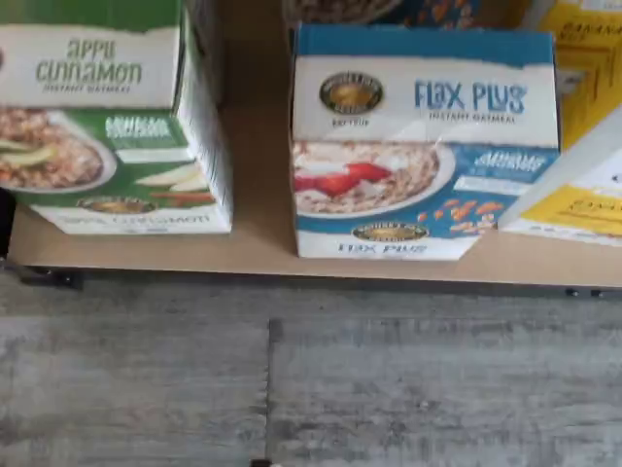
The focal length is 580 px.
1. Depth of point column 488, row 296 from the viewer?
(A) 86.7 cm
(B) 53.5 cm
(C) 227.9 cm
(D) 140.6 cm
B
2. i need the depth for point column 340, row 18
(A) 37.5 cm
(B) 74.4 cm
A
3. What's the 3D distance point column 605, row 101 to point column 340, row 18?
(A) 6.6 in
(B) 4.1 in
A
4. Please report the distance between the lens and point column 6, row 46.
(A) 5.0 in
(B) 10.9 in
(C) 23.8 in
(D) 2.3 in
B
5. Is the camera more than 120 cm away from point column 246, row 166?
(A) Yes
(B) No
B
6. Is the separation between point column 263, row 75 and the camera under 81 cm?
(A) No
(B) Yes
B
